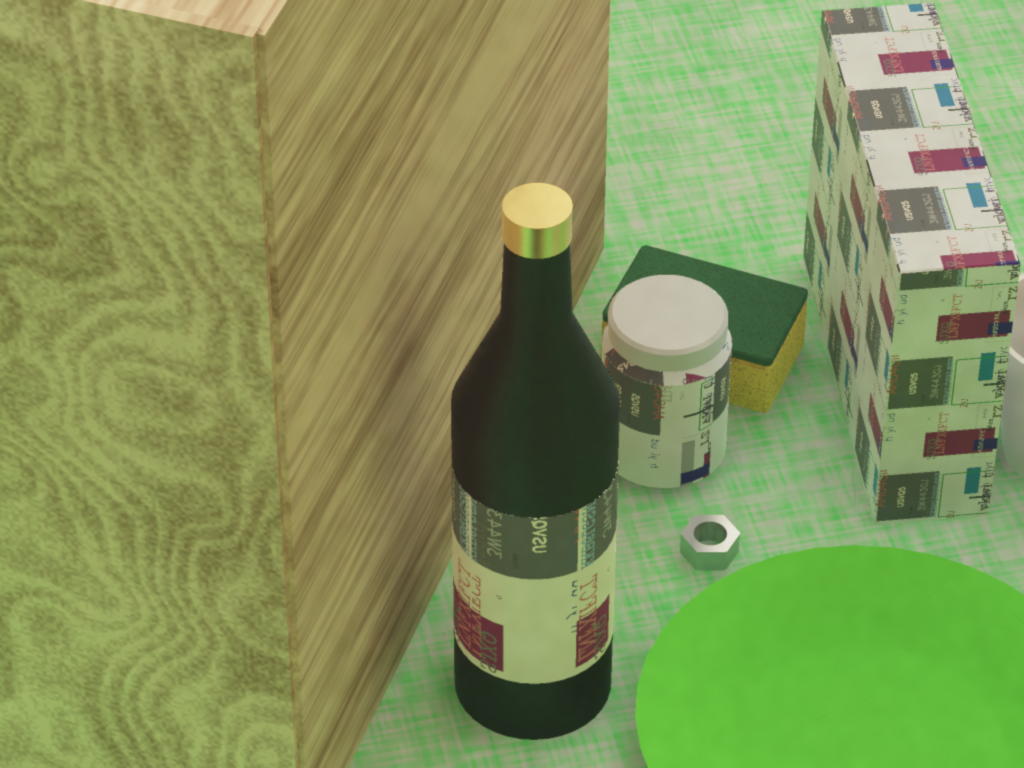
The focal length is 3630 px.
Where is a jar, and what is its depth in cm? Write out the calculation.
Position in the image: (669, 379)
Endpoints: (667, 275), (667, 487)
Apparent size = 487 - 275 = 212 px
True size ~ 10.9 cm
Distance from the camera = focal length * true size / apparent size = 3630 * 10.9 / 212 = 186.6 cm
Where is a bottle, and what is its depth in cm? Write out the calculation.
Position in the image: (534, 494)
Endpoints: (451, 461), (618, 461)
Apparent size = 618 - 451 = 167 px
True size ~ 7.5 cm
Distance from the camera = focal length * true size / apparent size = 3630 * 7.5 / 167 = 163.0 cm
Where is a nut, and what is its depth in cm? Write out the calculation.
Position in the image: (711, 532)
Endpoints: (680, 543), (738, 543)
Apparent size = 738 - 680 = 58 px
True size ~ 2.9 cm
Distance from the camera = focal length * true size / apparent size = 3630 * 2.9 / 58 = 181.5 cm
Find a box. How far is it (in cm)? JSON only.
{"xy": [908, 263], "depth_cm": 171.9}
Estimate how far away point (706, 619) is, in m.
1.756
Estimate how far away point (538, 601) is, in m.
1.661
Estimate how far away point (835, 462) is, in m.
1.864
